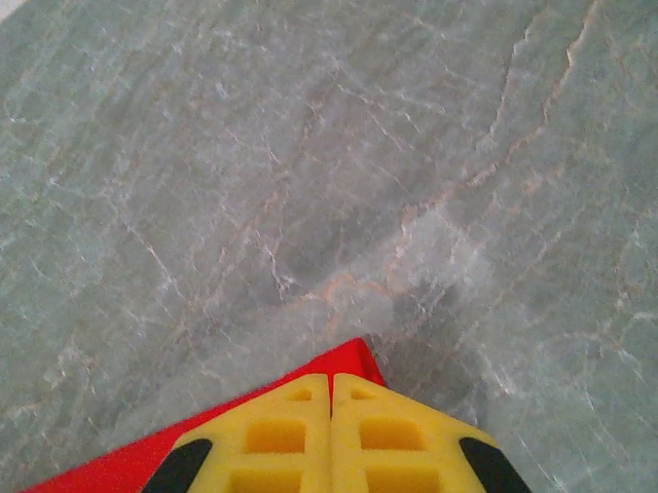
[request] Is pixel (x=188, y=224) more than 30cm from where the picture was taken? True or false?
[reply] False
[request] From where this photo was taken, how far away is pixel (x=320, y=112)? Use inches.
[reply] Close to 7.7in.
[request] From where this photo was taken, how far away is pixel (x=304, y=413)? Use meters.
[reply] Looks like 0.072m.
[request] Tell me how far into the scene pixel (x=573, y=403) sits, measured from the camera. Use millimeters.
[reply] I'd estimate 153mm.
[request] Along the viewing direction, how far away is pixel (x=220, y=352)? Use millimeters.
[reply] Maybe 186mm.
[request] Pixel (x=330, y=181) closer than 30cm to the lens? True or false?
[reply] True
